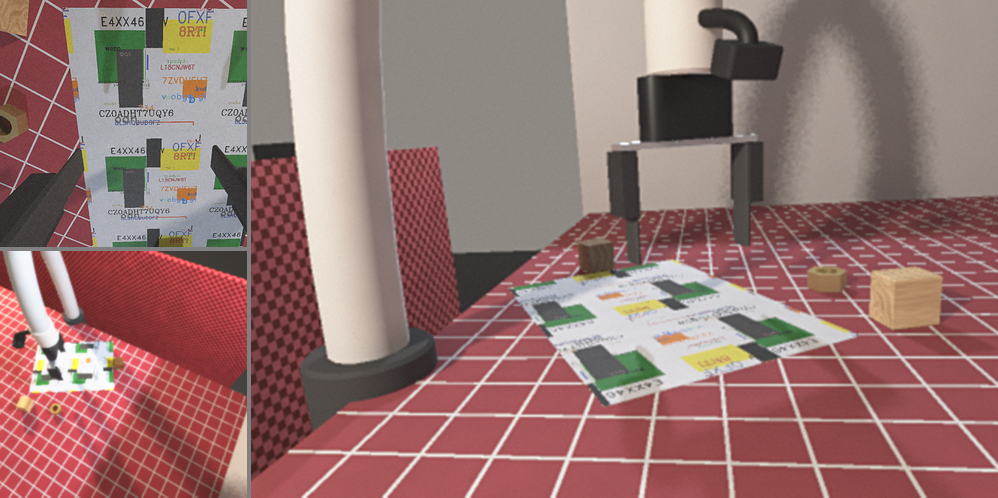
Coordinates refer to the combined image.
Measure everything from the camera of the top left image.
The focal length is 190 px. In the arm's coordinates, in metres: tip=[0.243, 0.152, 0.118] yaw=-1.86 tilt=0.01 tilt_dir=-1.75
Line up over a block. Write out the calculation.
Block: at (7, 15)
Going straight down, the gripper lands at: (146, 134)
Error right in the picture ≈ -0.105 m
Error up in the picture ≈ 0.113 m
Picture right, in the arm's axes = (cos(yaw), sin(yaw)) = (cos(-1.86), sin(-1.86)) = (-0.285, -0.958)
Picture up, in the arm's axes = (-sin(yaw), cos(yaw)) = (0.958, -0.285)
Move = error right × picture right + error up × picture up = -0.105 × (-0.285, -0.958) + 0.113 × (0.958, -0.285) = (0.138, 0.068) m
New position = tip + move = (0.243, 0.152) + (0.138, 0.068) = (0.381, 0.220) m
Distance to move = √(0.138² + 0.068²) = 0.154 m
Already lined up (within 0.02 m)? 0.154 ≥ 0.02, so no
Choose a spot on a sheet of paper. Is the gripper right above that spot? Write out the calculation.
Sheet of paper: at (170, 116)
Going straight down, the gripper lands at: (146, 134)
Error right in the picture ≈ 0.026 m
Error up in the picture ≈ 0.020 m
Picture right, in the arm's axes = (cos(yaw), sin(yaw)) = (cos(-1.86), sin(-1.86)) = (-0.285, -0.958)
Picture up, in the arm's axes = (-sin(yaw), cos(yaw)) = (0.958, -0.285)
Move = error right × picture right + error up × picture up = 0.026 × (-0.285, -0.958) + 0.020 × (0.958, -0.285) = (0.012, -0.031) m
New position = tip + move = (0.243, 0.152) + (0.012, -0.031) = (0.255, 0.121) m
Distance to move = √(0.012² + (-0.031)²) = 0.033 m
Lined up (within 0.02 m)? 0.033 ≥ 0.02, so no
